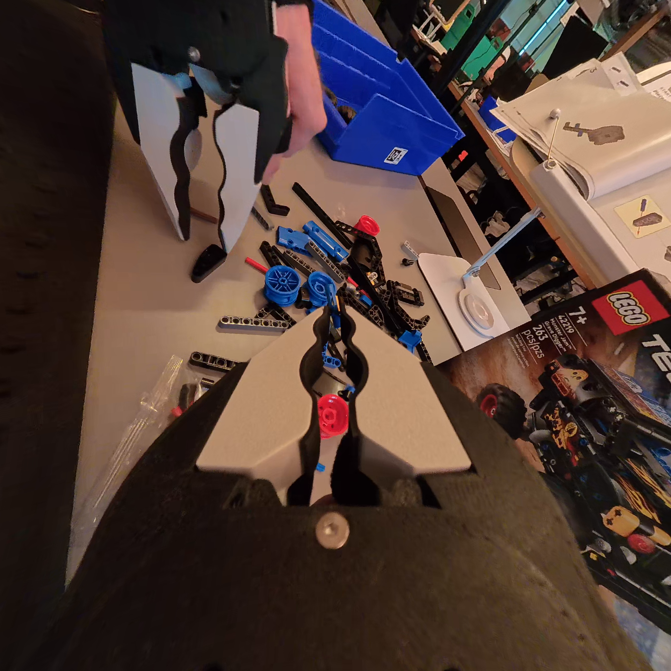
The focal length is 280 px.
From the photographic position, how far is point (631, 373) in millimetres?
201

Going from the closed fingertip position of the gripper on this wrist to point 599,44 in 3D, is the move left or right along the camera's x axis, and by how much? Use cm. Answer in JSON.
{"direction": "right", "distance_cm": 122.9}

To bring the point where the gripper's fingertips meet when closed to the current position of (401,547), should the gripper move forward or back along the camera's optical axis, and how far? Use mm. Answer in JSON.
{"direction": "back", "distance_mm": 105}

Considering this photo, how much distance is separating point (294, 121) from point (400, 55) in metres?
2.718

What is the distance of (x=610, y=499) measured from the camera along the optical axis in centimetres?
21.2

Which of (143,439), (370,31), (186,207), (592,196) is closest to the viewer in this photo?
(143,439)

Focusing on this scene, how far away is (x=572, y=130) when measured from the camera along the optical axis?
1.072ft

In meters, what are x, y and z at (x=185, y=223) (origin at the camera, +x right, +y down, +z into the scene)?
(-0.114, -0.086, 0.215)

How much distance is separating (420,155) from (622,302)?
45.6 centimetres

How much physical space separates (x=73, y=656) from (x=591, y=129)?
0.511 meters

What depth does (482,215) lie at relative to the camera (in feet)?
6.900

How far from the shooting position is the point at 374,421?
0.074 metres

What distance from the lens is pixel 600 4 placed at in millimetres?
1502

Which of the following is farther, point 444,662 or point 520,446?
point 520,446

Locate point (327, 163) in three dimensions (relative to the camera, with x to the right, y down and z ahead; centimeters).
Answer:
(-1.1, -25.8, 42.2)

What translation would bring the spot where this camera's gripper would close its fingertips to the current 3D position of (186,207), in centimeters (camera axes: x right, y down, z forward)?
(-11.2, -8.1, 5.8)

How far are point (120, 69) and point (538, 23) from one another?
8.065m

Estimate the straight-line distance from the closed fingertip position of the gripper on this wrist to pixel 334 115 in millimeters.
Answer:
370

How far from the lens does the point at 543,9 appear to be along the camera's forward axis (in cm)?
478.8

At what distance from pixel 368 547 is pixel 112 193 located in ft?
0.949

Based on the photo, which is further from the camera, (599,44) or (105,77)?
(599,44)

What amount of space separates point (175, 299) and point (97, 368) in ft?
0.219

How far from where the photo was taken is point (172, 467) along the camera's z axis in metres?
0.063

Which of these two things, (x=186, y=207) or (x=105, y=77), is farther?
(x=105, y=77)

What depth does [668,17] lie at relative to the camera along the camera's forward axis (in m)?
4.591

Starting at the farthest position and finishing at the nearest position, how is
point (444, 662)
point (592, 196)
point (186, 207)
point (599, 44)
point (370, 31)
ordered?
point (599, 44) → point (370, 31) → point (592, 196) → point (186, 207) → point (444, 662)

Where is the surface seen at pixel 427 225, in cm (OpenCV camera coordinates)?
(16.7, -19.9, 51.0)
